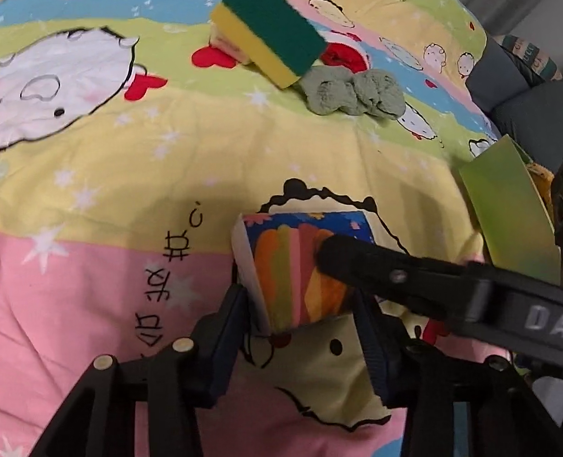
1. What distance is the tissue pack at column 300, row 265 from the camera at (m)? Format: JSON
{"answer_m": 0.116}
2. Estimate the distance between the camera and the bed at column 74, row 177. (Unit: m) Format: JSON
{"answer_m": 0.121}
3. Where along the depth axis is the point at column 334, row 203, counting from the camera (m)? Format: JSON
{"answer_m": 0.181}
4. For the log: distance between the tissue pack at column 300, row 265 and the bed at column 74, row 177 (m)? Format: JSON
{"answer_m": 0.128}
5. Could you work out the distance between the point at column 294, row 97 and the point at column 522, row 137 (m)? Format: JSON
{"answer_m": 0.808}
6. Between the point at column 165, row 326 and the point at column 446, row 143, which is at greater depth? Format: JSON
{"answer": "point at column 446, row 143"}
